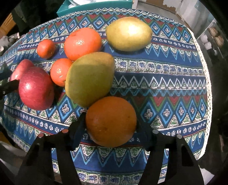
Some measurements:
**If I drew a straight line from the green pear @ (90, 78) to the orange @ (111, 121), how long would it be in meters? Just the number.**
0.049

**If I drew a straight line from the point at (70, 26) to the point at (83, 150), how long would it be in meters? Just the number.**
0.271

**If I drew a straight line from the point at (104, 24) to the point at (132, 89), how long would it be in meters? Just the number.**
0.166

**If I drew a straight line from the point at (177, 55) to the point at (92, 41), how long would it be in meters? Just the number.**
0.181

